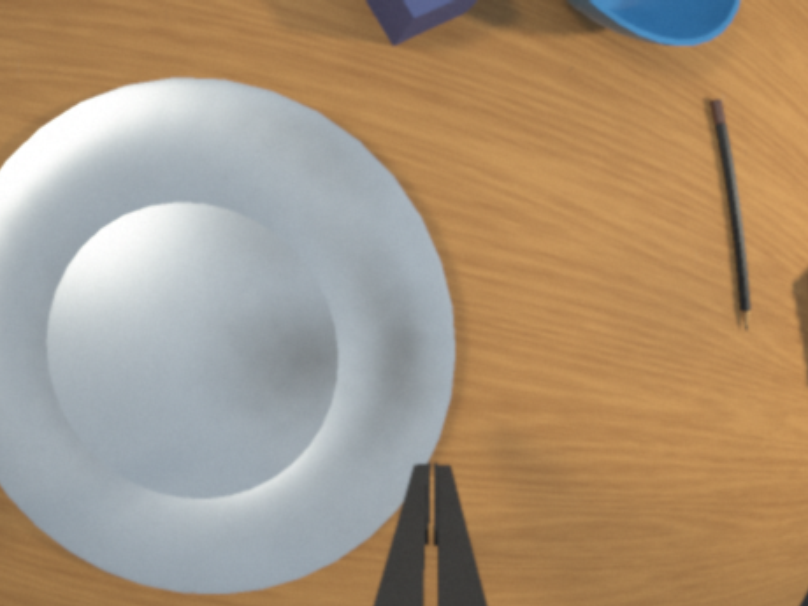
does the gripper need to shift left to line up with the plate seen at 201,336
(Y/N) Y
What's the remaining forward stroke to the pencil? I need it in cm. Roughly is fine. 14
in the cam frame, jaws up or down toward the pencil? up
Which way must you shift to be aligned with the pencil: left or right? right
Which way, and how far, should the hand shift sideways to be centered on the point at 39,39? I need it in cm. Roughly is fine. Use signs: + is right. -17
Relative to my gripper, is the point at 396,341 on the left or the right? left
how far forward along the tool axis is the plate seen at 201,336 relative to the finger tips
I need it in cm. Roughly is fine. 5
